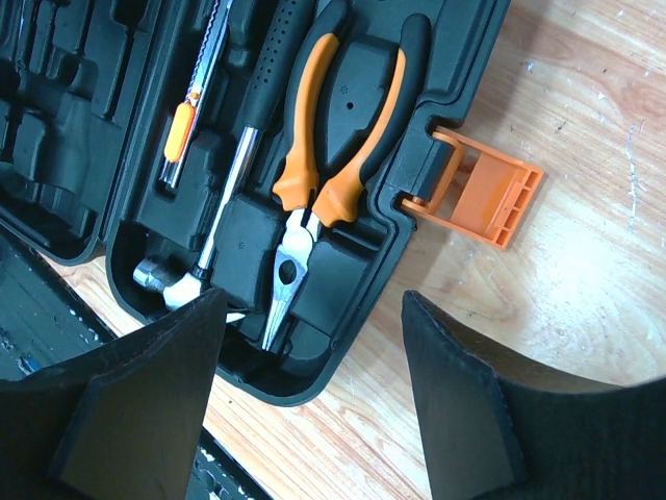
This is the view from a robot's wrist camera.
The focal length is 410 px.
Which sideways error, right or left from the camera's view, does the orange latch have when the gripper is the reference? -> right
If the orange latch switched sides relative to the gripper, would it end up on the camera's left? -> yes
